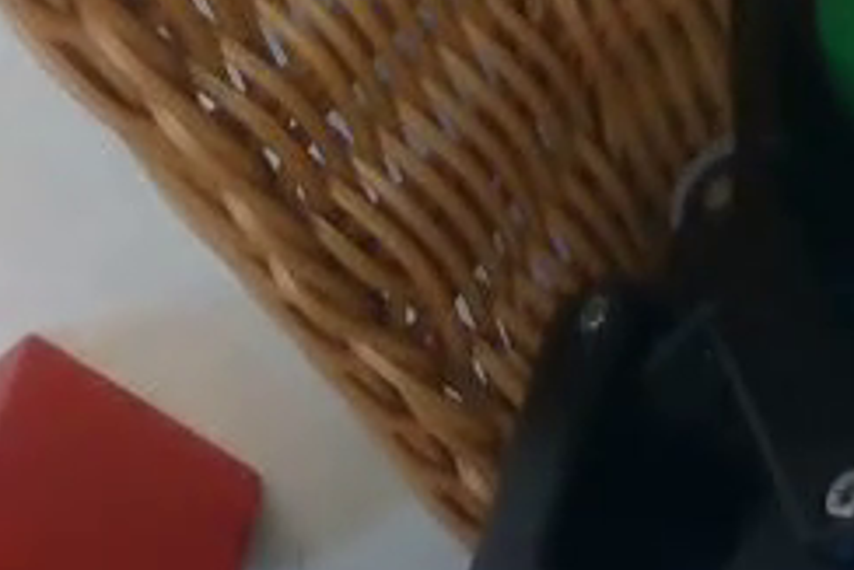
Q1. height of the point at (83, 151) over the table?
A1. 0.0 centimetres

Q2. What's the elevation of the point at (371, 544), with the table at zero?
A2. 0.0 centimetres

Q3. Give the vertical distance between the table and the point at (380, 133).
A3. 4.2 centimetres

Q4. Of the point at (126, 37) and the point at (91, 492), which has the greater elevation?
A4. the point at (126, 37)

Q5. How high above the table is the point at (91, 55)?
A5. 6.1 centimetres

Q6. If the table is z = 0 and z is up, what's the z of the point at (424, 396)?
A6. 6.2 centimetres

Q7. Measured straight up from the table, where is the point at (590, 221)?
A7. 2.7 centimetres

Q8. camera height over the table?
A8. 25.3 centimetres

